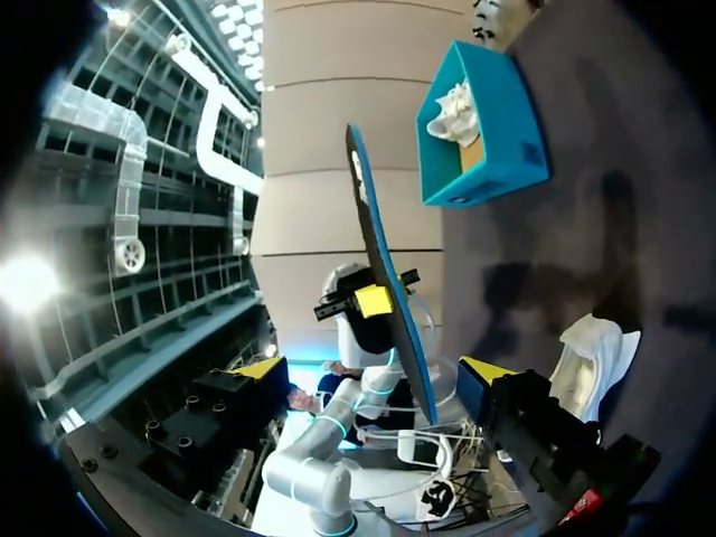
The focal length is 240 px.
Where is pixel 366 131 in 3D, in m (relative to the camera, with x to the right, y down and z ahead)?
(-0.056, -1.128, 1.602)

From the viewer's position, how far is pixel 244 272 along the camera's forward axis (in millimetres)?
6754

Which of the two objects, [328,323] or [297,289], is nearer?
[297,289]

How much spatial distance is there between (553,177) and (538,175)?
0.095ft

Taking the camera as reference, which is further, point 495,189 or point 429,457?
point 429,457

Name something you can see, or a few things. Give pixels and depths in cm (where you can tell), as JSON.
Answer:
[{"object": "insole", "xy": [386, 290], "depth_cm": 19.8}, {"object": "shoe", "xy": [591, 350]}]

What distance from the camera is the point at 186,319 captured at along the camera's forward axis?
4.384 meters

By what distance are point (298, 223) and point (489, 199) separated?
1.400m

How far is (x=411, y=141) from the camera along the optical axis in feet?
5.423

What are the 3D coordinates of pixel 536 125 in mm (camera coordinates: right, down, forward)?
(295, -271, 285)

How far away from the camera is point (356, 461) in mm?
2237

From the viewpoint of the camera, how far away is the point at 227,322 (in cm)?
547.6

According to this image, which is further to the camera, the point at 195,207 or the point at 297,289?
the point at 195,207

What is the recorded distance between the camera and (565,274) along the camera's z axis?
290mm

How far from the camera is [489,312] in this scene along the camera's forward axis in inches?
21.67

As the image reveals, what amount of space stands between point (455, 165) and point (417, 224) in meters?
1.030

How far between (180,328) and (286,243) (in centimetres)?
499.2

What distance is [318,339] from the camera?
2.035 metres
